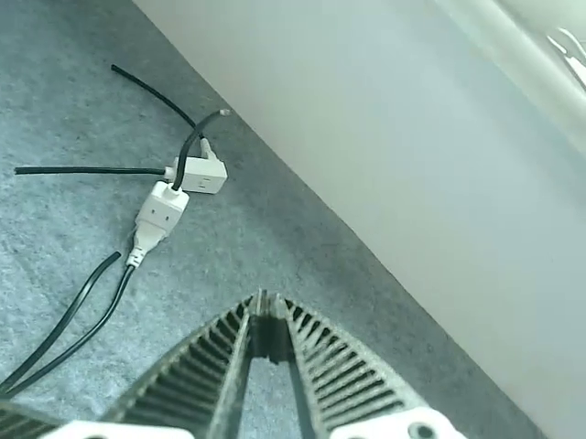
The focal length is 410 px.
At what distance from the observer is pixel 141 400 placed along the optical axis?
85 mm

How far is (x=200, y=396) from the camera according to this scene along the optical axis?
0.286 ft

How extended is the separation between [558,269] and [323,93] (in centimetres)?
30.0

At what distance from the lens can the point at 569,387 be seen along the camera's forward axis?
473mm

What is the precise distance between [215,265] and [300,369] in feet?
0.877

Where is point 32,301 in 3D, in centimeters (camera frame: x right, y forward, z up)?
(-17.6, 26.9, -5.3)

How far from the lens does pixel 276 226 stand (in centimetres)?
41.5

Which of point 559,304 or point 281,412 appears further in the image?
point 559,304

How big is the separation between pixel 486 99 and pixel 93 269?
35.5cm

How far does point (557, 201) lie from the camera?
0.387 meters

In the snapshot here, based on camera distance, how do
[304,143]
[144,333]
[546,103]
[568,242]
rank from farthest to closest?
[304,143]
[568,242]
[546,103]
[144,333]

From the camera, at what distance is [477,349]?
496mm

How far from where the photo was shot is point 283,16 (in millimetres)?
423

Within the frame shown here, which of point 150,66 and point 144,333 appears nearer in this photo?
point 144,333

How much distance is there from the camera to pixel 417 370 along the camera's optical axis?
429 millimetres

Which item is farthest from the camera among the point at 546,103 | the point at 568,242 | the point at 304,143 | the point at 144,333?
the point at 304,143

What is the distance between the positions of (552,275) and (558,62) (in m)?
0.214

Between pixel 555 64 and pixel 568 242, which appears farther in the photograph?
pixel 568 242

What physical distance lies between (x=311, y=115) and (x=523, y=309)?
1.035 ft

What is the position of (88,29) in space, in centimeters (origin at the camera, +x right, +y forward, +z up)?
(-22.0, 42.2, 19.4)

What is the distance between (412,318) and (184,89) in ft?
1.198

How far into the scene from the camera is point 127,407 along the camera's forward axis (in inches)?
3.25

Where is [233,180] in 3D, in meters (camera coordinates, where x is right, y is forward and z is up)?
(-0.072, 0.419, 0.040)
